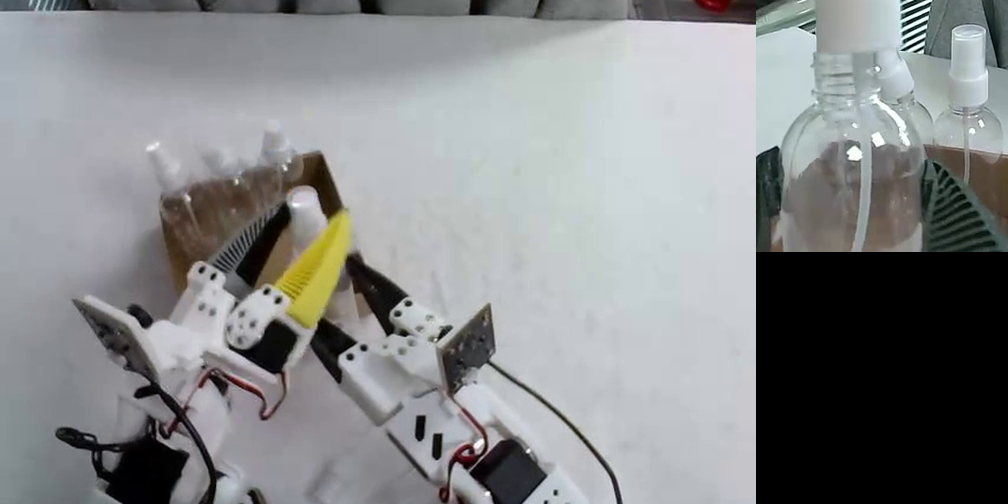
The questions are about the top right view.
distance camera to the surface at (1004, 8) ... 0.482 m
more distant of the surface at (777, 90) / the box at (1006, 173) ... The surface at (777, 90)
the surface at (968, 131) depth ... 0.273 m
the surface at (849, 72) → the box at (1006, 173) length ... 0.220 m
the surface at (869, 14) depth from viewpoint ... 0.104 m
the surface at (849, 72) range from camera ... 0.111 m
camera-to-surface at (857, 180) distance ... 0.116 m
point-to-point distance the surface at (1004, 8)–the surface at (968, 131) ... 0.262 m
